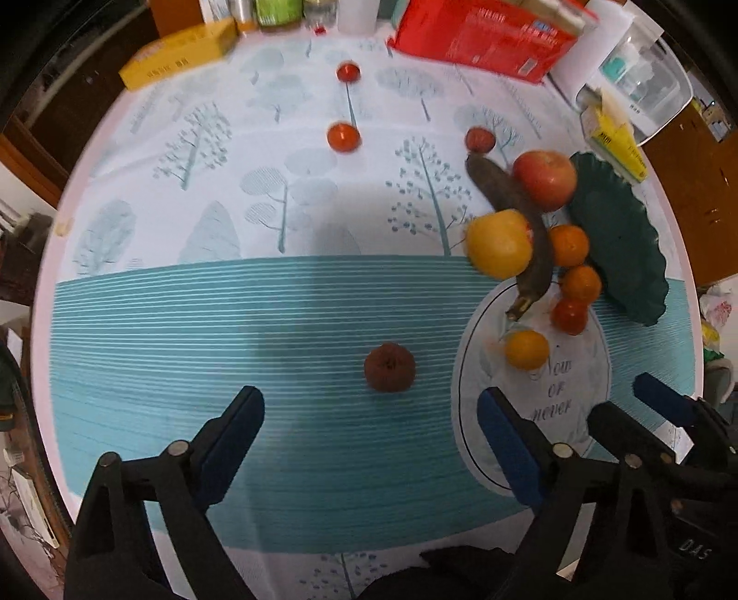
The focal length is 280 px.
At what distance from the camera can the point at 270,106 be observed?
227 mm

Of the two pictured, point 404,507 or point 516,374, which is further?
point 516,374

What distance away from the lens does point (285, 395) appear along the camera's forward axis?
0.18 meters

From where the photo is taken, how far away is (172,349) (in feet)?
0.57

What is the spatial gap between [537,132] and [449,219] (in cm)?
24.3

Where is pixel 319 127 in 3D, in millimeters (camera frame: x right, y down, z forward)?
(-46, -178, 228)

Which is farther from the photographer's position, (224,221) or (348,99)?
(348,99)

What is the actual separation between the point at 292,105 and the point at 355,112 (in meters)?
0.07

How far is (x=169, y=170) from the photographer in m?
0.20

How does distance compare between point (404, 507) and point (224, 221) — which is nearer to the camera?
point (404, 507)

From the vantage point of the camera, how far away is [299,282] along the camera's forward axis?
0.20 metres

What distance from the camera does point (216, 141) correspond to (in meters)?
0.21

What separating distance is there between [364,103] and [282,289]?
0.22 meters

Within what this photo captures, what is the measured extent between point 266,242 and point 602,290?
0.34 metres

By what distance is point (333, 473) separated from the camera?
0.574 feet

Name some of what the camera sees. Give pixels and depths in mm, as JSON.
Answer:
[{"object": "tablecloth", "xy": [185, 323], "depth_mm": 179}]

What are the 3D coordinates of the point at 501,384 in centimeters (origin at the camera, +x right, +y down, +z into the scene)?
(10.6, 5.7, 20.3)

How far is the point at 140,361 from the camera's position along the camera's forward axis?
16.8 centimetres
